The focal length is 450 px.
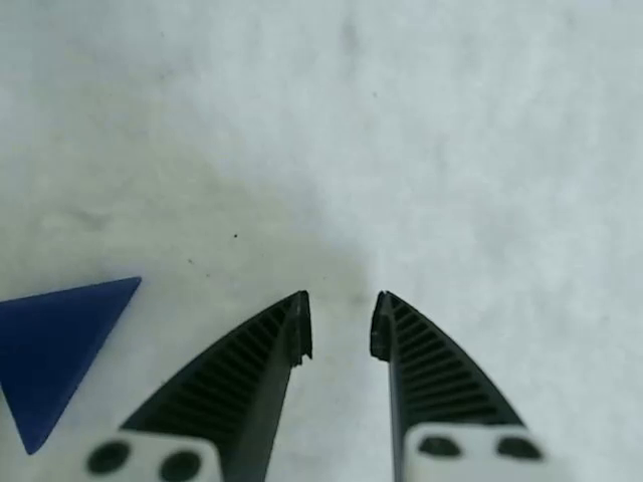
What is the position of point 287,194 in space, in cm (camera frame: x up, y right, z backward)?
(1.3, -1.2, -12.5)

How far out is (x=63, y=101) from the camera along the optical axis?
12.2 cm

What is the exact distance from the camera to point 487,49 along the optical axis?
11.6 cm

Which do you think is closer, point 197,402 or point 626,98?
point 197,402

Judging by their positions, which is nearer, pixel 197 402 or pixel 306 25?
pixel 197 402

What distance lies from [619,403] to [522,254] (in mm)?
56

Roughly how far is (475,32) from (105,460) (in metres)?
0.12

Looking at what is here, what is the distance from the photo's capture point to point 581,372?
5.24 inches

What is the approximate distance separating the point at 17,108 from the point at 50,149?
0.01 m

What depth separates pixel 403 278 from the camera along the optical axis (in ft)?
0.42

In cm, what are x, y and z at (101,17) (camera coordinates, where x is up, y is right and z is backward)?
(5.8, -5.9, -11.7)

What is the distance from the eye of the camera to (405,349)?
10.1 cm

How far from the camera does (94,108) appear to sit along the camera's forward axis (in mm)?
122

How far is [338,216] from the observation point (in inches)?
4.95

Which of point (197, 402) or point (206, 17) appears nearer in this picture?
point (197, 402)

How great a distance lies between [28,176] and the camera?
126mm

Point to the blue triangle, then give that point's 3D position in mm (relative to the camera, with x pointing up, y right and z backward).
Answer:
(56, 337), at (-27, -78, -128)

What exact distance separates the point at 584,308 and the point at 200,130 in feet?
0.39
